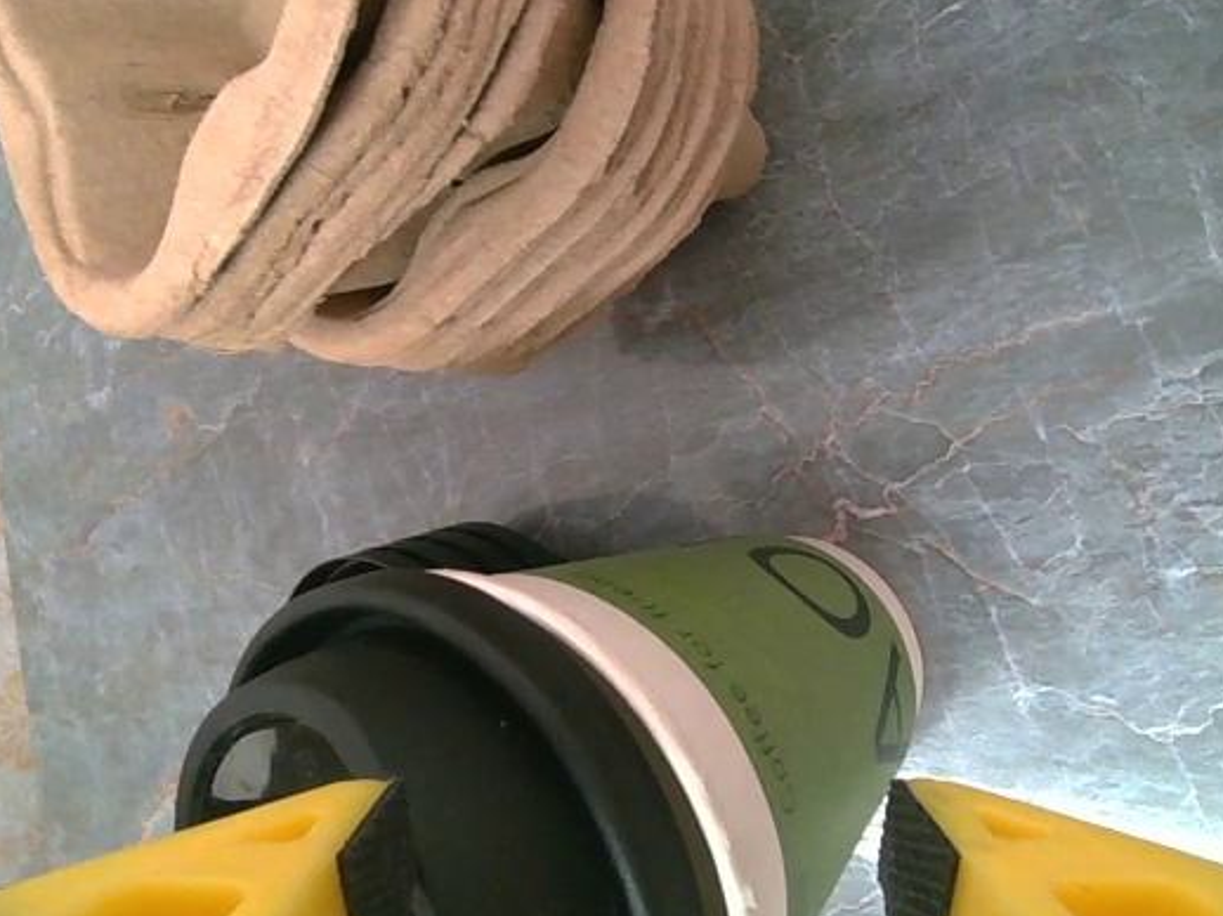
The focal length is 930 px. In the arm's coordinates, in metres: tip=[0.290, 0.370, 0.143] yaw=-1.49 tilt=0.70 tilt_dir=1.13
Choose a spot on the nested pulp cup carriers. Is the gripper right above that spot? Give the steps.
Nested pulp cup carriers: at (350, 128)
Going straight down, the gripper lands at: (992, 580)
Offset right in the image: about -0.045 m
Offset up in the image: about 0.074 m
Image right, in the arm's axes = (cos(yaw), sin(yaw)) = (cos(-1.49), sin(-1.49)) = (0.081, -0.997)
Image up, in the arm's axes = (-sin(yaw), cos(yaw)) = (0.997, 0.081)
Move = offset right * image right + offset up * image up = -0.045 * (0.081, -0.997) + 0.074 * (0.997, 0.081) = (0.070, 0.051) m
New position = tip + move = (0.290, 0.370) + (0.070, 0.051) = (0.360, 0.421) m
Length of the move = sqrt(0.070^2 + 0.051^2) = 0.087 m
Lined up (within 0.02 m)? 0.087 >= 0.02, so no
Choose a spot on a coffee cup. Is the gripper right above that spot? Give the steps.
Coffee cup: at (799, 671)
Going straight down, the gripper lands at: (992, 580)
Offset right in the image: about -0.014 m
Offset up in the image: about -0.005 m
Image right, in the arm's axes = (cos(yaw), sin(yaw)) = (cos(-1.49), sin(-1.49)) = (0.081, -0.997)
Image up, in the arm's axes = (-sin(yaw), cos(yaw)) = (0.997, 0.081)
Move = offset right * image right + offset up * image up = -0.014 * (0.081, -0.997) + (-0.005) * (0.997, 0.081) = (-0.006, 0.014) m
New position = tip + move = (0.290, 0.370) + (-0.006, 0.014) = (0.284, 0.384) m
Length of the move = sqrt((-0.006)^2 + 0.014^2) = 0.015 m
Lined up (within 0.02 m)? 0.015 < 0.02, so yes
